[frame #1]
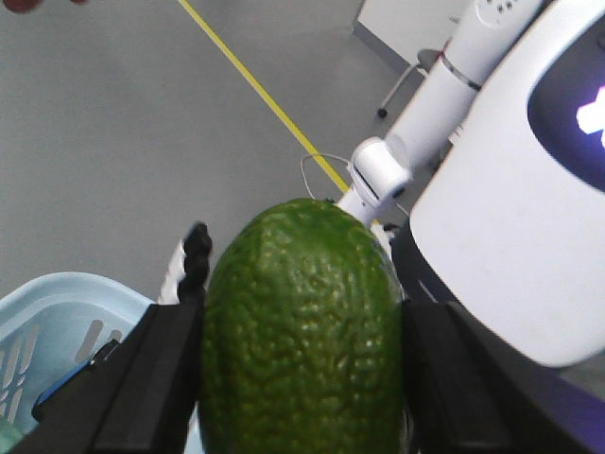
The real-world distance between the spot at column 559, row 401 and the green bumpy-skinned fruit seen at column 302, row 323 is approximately 4.9 cm.
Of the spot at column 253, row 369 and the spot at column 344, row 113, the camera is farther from the spot at column 344, row 113.
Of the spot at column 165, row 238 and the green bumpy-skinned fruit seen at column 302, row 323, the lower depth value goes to the green bumpy-skinned fruit seen at column 302, row 323.
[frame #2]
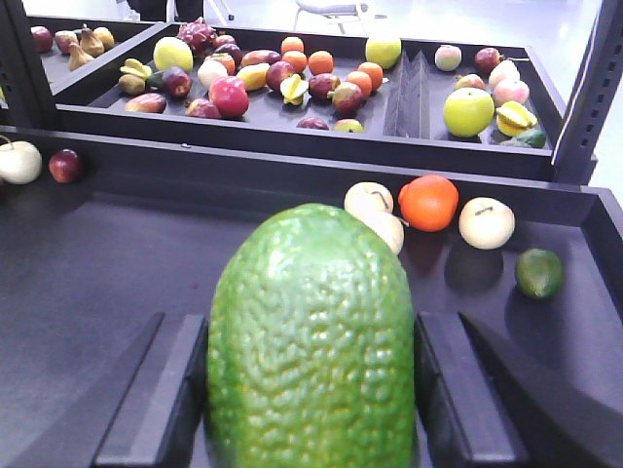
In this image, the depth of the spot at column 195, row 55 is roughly 151.1 cm.
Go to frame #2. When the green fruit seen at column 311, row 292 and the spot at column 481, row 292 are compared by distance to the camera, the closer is the green fruit seen at column 311, row 292.
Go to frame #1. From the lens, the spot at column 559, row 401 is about 7.5 cm away.
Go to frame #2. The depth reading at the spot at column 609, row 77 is 73.1 cm.
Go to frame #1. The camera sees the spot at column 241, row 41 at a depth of 312.1 cm.
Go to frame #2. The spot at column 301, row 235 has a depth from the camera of 11.9 cm.
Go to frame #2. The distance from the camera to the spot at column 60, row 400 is 56.3 cm.
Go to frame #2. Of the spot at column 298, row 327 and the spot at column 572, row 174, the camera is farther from the spot at column 572, row 174.
